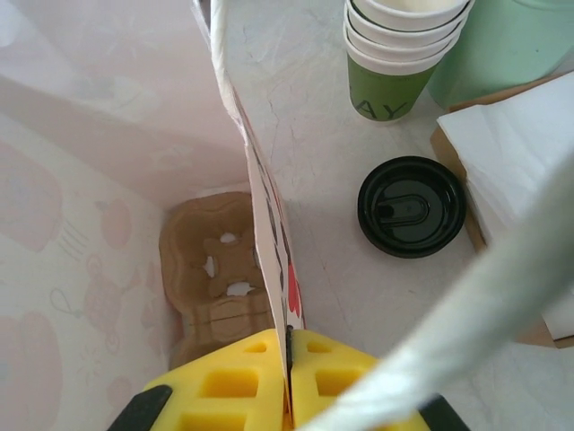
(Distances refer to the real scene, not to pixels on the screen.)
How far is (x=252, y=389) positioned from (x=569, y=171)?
0.33 metres

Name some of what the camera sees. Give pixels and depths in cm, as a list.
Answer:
- brown pulp cup carrier (220, 278): 32.5 cm

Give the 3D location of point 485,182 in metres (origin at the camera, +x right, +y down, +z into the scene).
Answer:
(0.159, -0.027, 0.274)

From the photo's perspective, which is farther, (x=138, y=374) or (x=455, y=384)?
(x=455, y=384)

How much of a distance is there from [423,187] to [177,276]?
233 millimetres

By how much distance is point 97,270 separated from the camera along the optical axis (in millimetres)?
217

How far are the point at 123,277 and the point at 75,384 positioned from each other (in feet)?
0.25

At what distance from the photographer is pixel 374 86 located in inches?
11.80

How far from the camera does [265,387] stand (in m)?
0.06

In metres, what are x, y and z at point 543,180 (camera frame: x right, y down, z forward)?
(0.211, -0.029, 0.283)

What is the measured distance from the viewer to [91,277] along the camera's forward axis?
0.689 ft

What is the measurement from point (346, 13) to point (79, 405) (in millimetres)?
302

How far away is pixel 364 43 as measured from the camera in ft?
0.84

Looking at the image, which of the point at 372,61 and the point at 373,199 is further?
the point at 373,199

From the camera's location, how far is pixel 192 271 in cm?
30.9

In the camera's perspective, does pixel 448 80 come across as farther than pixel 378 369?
Yes

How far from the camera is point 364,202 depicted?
0.32m

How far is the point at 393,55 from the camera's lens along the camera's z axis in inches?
9.97
